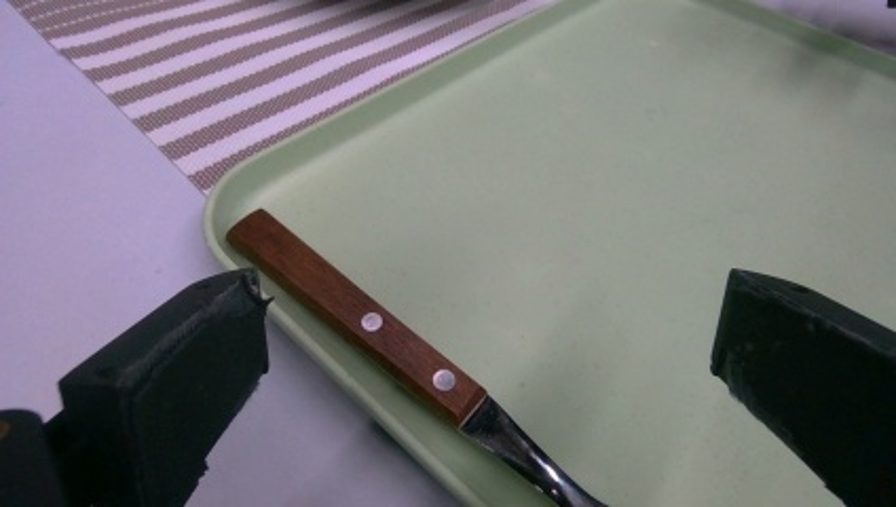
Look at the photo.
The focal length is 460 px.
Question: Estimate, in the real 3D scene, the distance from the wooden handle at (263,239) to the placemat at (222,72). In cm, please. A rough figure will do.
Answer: They're about 12 cm apart.

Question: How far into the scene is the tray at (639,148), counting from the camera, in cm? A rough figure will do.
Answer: Roughly 22 cm from the viewpoint.

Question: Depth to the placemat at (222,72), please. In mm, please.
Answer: About 227 mm.

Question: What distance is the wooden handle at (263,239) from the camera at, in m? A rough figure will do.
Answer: The wooden handle at (263,239) sits about 0.15 m away.

